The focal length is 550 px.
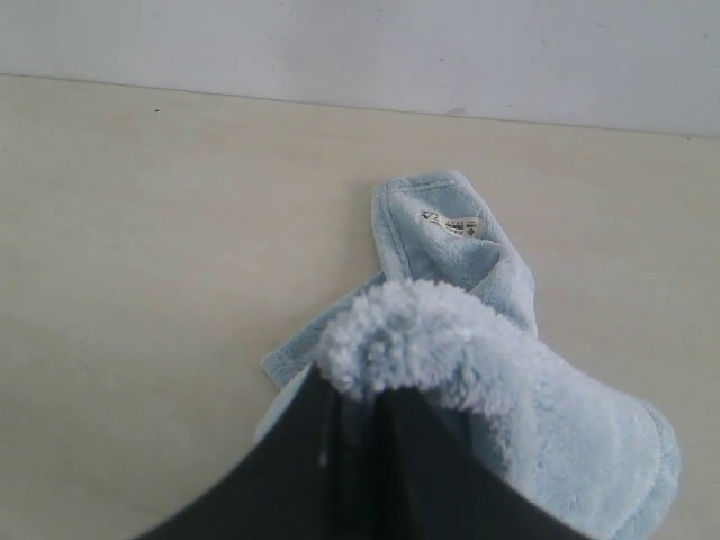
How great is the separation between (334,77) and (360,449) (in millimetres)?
570

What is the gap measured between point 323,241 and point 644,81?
322 millimetres

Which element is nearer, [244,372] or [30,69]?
[244,372]

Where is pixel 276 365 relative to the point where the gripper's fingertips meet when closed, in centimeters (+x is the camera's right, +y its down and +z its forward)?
(-6.4, 6.2, 31.5)

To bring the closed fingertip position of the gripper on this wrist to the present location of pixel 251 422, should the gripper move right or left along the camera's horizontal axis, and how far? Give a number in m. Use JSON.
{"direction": "left", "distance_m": 0.079}

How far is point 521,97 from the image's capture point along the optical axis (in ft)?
1.83

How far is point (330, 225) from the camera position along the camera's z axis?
1.759ft

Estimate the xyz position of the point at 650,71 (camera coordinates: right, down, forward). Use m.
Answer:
(0.255, -0.152, 0.489)

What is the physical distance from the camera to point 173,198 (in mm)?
601

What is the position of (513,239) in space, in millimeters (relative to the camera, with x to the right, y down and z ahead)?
(135, -6, 485)

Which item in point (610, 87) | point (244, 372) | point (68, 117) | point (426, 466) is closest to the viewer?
point (426, 466)

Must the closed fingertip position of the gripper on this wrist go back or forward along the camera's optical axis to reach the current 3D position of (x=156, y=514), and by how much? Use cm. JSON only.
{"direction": "forward", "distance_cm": 25.8}

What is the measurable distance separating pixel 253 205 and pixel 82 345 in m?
0.20

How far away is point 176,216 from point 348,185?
0.600ft

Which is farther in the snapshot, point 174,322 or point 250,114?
point 250,114

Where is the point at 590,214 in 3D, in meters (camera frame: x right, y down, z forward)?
(0.202, -0.027, 0.488)

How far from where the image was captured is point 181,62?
27.26 inches

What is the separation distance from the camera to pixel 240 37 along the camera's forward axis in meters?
0.63

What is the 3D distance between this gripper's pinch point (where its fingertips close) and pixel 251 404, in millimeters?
323

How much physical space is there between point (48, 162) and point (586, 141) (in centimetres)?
62.3

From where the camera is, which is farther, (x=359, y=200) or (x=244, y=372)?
(x=359, y=200)

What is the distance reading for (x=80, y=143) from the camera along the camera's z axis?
2.322 feet

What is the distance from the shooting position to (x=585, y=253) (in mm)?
460

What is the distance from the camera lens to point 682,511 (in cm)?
32.4

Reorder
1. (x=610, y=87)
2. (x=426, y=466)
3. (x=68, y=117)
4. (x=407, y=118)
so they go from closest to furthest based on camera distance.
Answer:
(x=426, y=466) → (x=610, y=87) → (x=407, y=118) → (x=68, y=117)

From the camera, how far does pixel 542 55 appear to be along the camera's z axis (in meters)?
0.52

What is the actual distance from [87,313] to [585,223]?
0.45 metres
